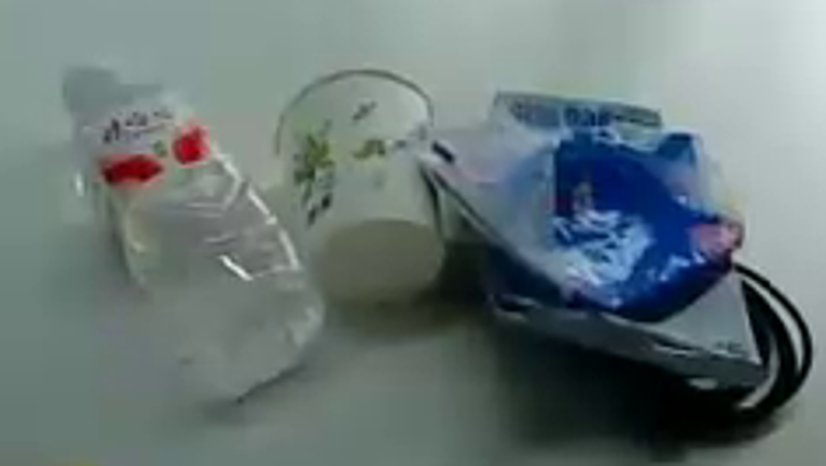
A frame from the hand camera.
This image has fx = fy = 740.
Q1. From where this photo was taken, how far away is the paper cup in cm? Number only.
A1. 29.4

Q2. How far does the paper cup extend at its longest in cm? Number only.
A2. 9.8

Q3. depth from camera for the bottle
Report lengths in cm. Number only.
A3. 24.2

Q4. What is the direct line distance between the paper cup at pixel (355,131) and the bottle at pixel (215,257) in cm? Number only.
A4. 8.0

